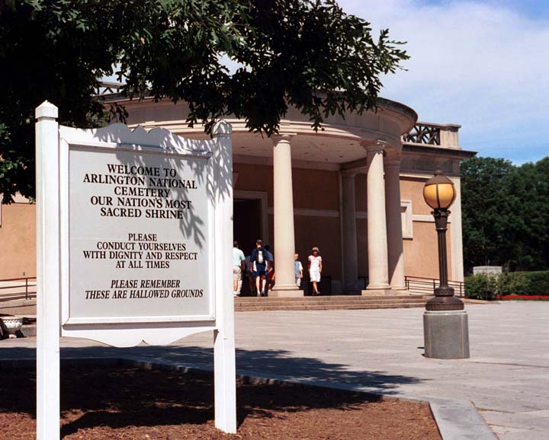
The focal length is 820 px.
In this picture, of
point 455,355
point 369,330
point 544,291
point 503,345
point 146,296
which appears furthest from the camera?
point 544,291

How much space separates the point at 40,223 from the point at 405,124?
28917 millimetres

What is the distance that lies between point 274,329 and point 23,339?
5326 mm

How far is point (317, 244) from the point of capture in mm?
38469

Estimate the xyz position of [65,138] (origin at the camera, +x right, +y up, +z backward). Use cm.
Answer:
(-150, 59, -594)

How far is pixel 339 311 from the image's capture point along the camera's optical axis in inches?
1044

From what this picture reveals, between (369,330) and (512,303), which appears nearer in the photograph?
(369,330)

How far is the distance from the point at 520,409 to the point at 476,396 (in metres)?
0.82

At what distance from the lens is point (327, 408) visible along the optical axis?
7.39 metres

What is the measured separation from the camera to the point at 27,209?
31.3 metres

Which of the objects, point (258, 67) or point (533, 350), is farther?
point (533, 350)

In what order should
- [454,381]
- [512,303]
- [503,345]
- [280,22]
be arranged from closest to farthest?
[280,22] < [454,381] < [503,345] < [512,303]

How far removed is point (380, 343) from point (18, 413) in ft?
27.8

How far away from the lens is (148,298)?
20.1 ft

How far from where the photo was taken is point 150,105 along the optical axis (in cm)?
2884

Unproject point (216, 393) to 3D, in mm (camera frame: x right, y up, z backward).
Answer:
(-456, -1361, -6434)

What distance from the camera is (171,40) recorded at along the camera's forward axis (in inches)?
262

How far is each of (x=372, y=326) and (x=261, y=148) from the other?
16.3 meters

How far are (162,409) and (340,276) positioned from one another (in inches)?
1253

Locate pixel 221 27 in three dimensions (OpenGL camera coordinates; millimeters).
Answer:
(-414, 1503, -6430)

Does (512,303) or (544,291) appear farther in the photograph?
(544,291)

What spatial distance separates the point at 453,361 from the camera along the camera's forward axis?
11484mm

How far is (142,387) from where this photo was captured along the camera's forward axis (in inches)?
346
